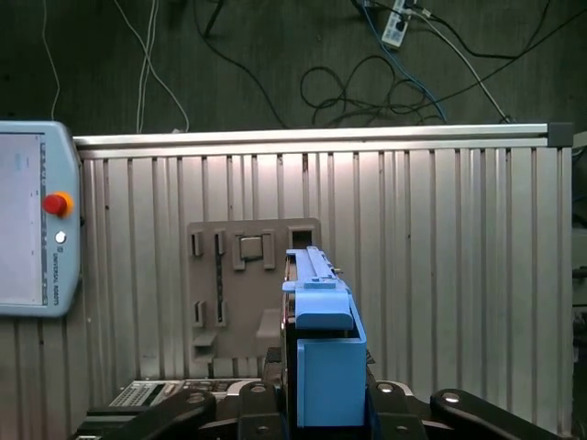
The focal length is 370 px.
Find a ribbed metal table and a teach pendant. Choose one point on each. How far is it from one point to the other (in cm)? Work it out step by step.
Ribbed metal table: at (440, 276), depth ≈ 57.4 cm
Teach pendant: at (33, 220), depth ≈ 54.8 cm
Difference in the image plane ≈ 63.5 cm
Depth difference = 57.4 - 54.8 = 2.6 cm
Straight-line distance = √(difference in the image plane² + depth difference²) = √(63.5² + 2.6²) = 63.6 cm
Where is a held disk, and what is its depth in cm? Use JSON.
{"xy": [326, 367], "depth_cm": 10.6}
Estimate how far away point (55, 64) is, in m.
1.437
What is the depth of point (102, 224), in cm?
58.2
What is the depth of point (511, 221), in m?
0.570
